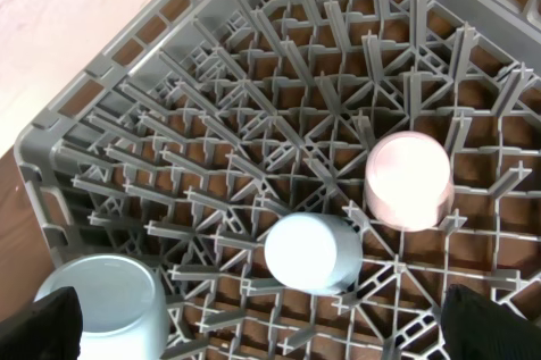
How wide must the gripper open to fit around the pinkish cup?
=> Close to 0.06 m.
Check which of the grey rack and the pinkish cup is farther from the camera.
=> I'd go with the grey rack.
